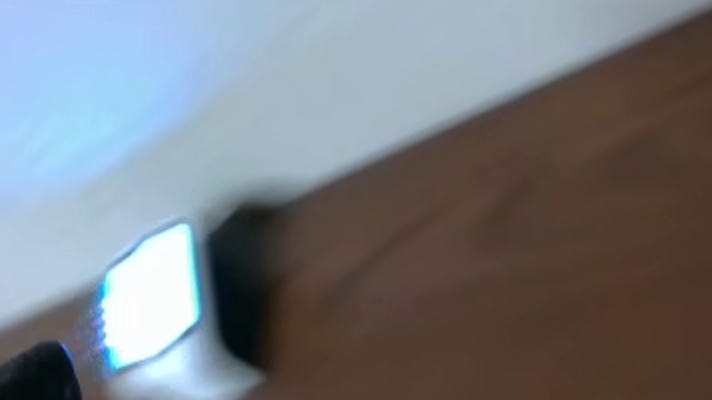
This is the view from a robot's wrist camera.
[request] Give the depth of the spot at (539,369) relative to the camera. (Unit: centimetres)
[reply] 35.1 cm
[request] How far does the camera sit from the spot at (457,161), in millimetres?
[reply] 447 mm
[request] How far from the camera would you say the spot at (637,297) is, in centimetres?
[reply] 33.0 cm
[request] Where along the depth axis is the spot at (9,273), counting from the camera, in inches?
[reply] 27.9 in
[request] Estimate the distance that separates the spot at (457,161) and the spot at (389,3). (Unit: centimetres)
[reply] 13.3 cm
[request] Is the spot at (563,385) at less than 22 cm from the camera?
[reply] no
